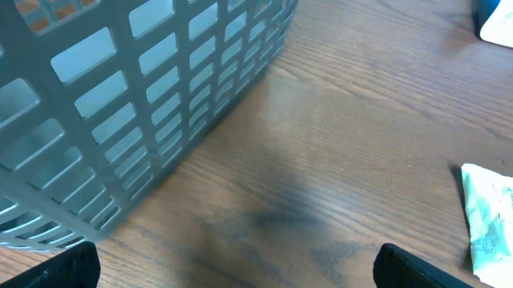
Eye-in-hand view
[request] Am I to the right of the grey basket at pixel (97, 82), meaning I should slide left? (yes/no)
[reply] yes
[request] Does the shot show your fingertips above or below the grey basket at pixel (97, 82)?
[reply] In the shot, the fingertips are below the grey basket at pixel (97, 82).
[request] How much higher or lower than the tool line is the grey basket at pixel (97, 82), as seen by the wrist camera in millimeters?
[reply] I'd say 48 mm up.
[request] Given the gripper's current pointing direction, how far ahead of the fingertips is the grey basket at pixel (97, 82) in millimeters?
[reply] 52 mm along the approach axis.
